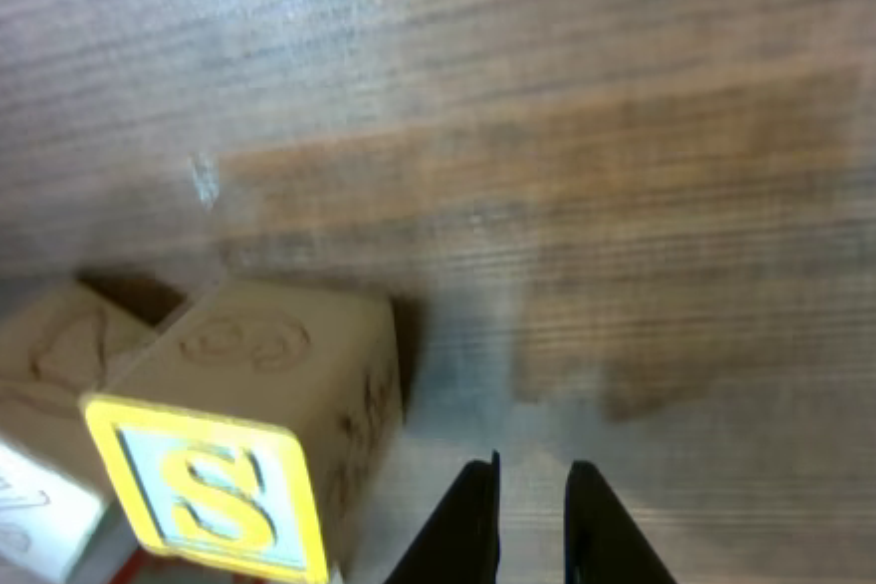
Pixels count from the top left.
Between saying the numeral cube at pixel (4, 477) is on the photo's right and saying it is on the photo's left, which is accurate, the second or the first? the second
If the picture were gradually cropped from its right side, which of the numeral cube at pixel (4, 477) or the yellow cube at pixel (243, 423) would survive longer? the numeral cube
